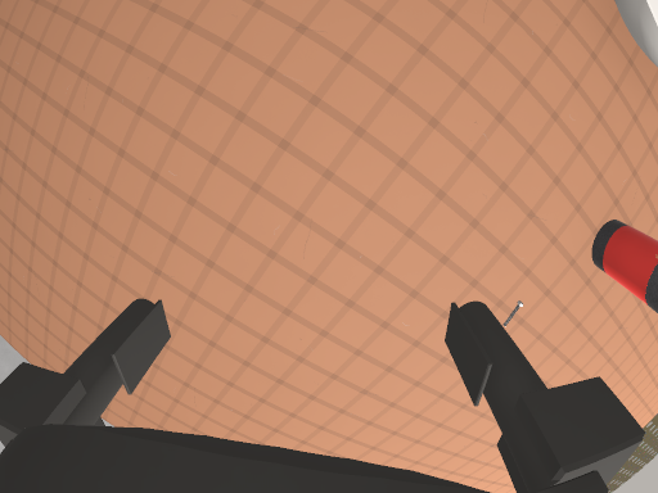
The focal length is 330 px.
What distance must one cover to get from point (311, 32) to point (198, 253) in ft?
0.510

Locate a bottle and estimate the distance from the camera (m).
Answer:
[629, 259], 0.162 m

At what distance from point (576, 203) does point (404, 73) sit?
15.3 cm

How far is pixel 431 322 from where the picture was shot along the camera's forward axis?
0.748 feet

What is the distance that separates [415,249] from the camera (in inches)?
8.16

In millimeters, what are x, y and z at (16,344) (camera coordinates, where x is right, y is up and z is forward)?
(-377, -119, 262)

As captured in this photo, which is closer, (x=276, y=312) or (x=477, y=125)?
(x=477, y=125)

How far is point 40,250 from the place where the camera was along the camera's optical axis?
0.702ft

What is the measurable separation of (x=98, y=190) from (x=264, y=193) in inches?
4.93

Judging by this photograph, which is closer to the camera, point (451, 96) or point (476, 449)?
point (451, 96)

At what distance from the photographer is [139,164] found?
18.9 centimetres

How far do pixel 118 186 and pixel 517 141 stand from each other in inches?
10.38

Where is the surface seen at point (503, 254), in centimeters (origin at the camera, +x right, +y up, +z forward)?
(12.0, -0.6, 20.7)

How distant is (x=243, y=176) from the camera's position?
192 millimetres

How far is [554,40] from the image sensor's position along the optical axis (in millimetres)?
151

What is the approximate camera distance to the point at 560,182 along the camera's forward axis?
0.187 meters

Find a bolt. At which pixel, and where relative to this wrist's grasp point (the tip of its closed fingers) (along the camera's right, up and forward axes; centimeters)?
(513, 312), offset (14.7, -2.7, 12.5)

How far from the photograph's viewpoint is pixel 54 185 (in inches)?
7.59
